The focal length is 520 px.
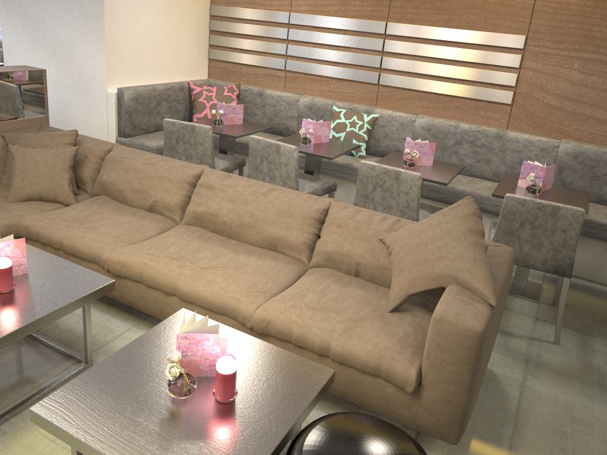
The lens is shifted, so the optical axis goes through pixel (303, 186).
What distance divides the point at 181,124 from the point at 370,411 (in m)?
2.25

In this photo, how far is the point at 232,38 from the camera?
4.96m

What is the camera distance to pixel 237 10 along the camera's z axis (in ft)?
16.0

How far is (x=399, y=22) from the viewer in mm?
4213

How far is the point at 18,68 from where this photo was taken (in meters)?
3.55

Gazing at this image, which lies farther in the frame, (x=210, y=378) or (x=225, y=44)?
(x=225, y=44)

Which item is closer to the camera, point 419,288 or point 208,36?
point 419,288

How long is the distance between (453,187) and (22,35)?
3.75 m

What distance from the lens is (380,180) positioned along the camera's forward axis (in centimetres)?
301

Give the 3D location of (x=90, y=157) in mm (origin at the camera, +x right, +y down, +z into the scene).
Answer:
(-1289, -176, 3178)

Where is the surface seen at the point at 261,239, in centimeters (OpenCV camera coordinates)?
(-21, 27, 262)

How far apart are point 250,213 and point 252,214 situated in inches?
0.6

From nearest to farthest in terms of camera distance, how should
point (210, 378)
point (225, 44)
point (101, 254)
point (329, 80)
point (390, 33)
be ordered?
point (210, 378) → point (101, 254) → point (390, 33) → point (329, 80) → point (225, 44)

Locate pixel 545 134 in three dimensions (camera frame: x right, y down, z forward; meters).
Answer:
(1.80, -0.38, 3.91)

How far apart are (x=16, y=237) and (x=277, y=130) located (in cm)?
252

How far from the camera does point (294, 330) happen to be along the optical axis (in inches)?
81.0

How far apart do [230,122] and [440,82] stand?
5.56 feet

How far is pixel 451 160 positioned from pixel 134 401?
3163 mm

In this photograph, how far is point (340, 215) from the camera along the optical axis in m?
2.50

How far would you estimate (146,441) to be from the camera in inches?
55.4

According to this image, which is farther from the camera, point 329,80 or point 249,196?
point 329,80

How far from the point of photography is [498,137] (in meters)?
3.90

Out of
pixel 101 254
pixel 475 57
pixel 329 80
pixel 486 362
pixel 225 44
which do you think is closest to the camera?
pixel 486 362
